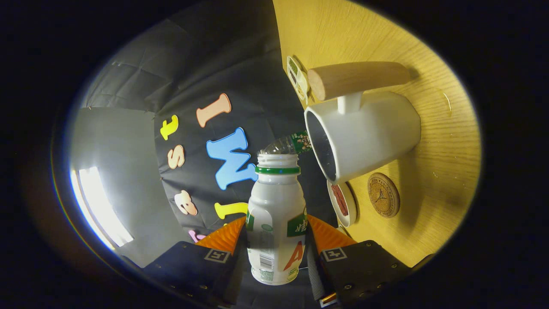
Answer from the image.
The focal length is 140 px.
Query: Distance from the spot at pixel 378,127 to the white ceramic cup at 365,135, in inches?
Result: 0.5 inches
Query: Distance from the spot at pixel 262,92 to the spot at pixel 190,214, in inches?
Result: 46.2 inches
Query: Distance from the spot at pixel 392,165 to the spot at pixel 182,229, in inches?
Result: 59.1 inches
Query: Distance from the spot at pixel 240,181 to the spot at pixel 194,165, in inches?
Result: 15.4 inches
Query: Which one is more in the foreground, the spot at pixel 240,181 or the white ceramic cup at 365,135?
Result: the white ceramic cup at 365,135
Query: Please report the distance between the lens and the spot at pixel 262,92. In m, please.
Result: 0.793 metres
